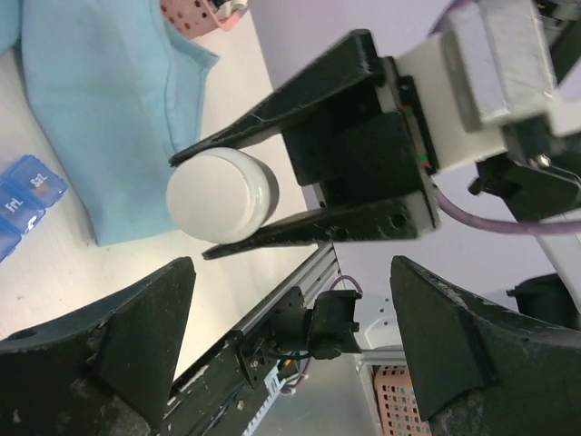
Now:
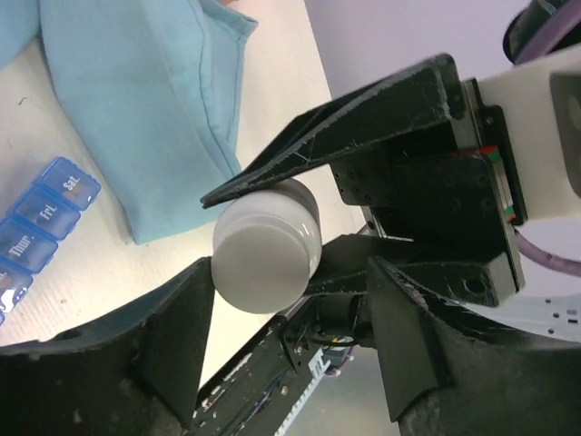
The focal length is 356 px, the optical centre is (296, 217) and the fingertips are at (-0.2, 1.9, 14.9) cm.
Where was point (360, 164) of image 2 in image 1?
[311, 143]
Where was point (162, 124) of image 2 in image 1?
[129, 137]
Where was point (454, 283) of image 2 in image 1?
[382, 223]
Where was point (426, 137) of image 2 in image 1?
[360, 114]
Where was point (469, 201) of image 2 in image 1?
[392, 151]
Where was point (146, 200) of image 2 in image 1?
[111, 202]
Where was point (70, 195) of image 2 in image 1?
[36, 192]
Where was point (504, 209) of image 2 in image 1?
[418, 155]
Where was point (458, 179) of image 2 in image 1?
[383, 134]
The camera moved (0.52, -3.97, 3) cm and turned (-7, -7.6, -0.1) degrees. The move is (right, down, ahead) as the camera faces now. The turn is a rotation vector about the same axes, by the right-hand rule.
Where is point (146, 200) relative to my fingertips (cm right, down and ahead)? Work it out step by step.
Same point in image 1: (111, 202)
Lens distortion: small
Corrected for the turn = (111, 202) rotated by (7, 7.6, 0.1) degrees = (166, 160)
Parallax in y = 160 − 200 = -40 px
Pixels from centre = 160 − 217 = -57 px
Depth = (focal length × move down − pixels from centre × move ahead) ÷ parallax = (356 × (-3.97) − (-57) × 3) ÷ (-40) = (-1413.32 − (-171)) ÷ (-40) = -1242.32 ÷ (-40) = 31.1 cm
Right of the camera = (x − centre x) × depth ÷ focal length = (146 − 296) × 31.1 ÷ 356 = -13.1 cm
Down from the camera = (y − centre y) × depth ÷ focal length = (200 − 217) × 31.1 ÷ 356 = -1.5 cm
From the fingertips = (right, down, depth) − fingertips = (-13.1, -1.5, 31.1) − (-0.2, 1.9, 14.9) = (-12.9, -3.4, 16.2) cm
Is that point where the fingertips would close? no
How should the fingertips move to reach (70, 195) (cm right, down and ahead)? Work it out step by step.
Same point in image 1: (36, 192)
Lens distortion: small
Corrected for the turn = (36, 192) rotated by (7, 7.6, 0.1) degrees = (99, 151)
Parallax in y = 151 − 195 = -44 px
Pixels from centre = 151 − 217 = -66 px
Depth = (focal length × move down − pixels from centre × move ahead) ÷ parallax = (356 × (-3.97) − (-66) × 3) ÷ (-44) = (-1413.32 − (-198)) ÷ (-44) = -1215.32 ÷ (-44) = 27.6 cm
Right of the camera ≈ -17.8 cm
Down from the camera ≈ -1.7 cm
From the fingertips = (right, down, depth) − fingertips = (-17.8, -1.7, 27.6) − (-0.2, 1.9, 14.9) = (-17.6, -3.6, 12.7) cm
Is that point where the fingertips would close? no
